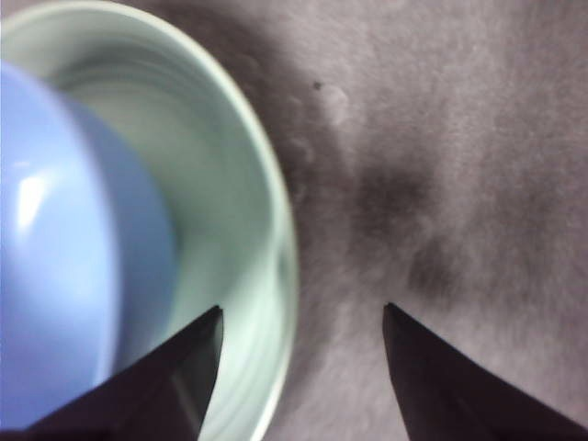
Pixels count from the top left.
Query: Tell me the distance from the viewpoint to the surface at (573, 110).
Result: The depth of the surface at (573, 110) is 12.1 cm.
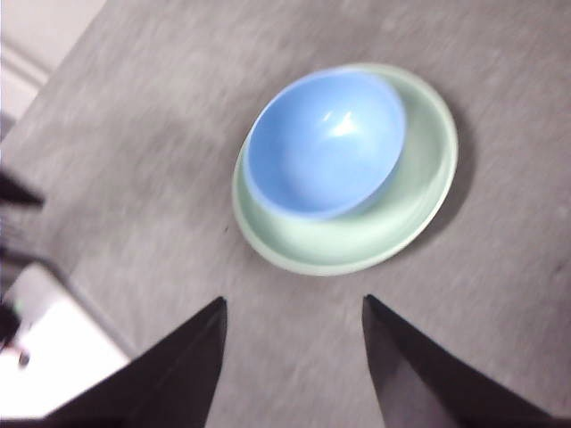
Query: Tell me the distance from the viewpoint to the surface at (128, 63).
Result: The depth of the surface at (128, 63) is 58.3 cm.
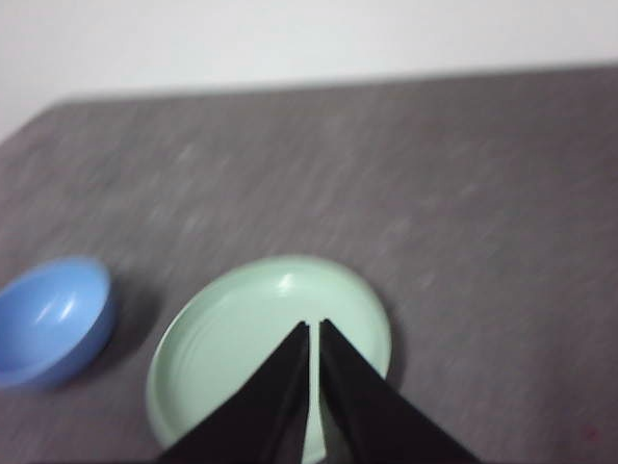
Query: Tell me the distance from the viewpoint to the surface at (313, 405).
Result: The depth of the surface at (313, 405) is 36.8 cm.
